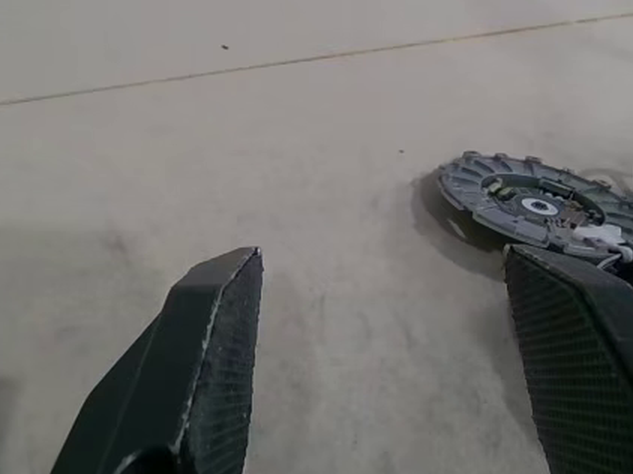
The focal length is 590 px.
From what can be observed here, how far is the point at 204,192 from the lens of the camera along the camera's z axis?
21.8 cm

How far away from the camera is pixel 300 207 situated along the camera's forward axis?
22.3cm

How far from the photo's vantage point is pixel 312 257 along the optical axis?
0.206 metres

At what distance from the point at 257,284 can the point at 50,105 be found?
0.542ft

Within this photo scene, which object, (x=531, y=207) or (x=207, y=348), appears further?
(x=531, y=207)

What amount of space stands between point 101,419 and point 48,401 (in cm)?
9.9

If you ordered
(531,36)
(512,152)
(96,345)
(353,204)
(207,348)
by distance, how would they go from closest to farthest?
(207,348)
(96,345)
(353,204)
(512,152)
(531,36)

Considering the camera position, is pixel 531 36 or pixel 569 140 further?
pixel 531 36

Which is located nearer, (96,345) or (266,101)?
(96,345)

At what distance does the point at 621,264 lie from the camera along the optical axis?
210 mm

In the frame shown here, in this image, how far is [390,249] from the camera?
21.8cm

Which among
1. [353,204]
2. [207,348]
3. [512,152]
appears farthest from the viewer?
[512,152]

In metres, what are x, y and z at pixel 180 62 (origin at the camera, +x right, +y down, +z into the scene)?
(-0.064, -0.083, 0.279)

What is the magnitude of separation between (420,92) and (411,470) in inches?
8.20

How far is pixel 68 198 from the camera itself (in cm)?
20.1

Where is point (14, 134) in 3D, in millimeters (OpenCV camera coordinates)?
(-111, -38, 217)

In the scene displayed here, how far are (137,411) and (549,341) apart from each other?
0.057 meters

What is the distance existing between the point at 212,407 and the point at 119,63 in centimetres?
23.3

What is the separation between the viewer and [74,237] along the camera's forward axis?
0.190 m

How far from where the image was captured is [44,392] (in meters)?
0.152

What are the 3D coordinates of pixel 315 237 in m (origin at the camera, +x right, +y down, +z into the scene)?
(0.000, 0.000, 0.214)

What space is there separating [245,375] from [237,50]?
243mm

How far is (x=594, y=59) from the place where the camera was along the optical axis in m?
0.410
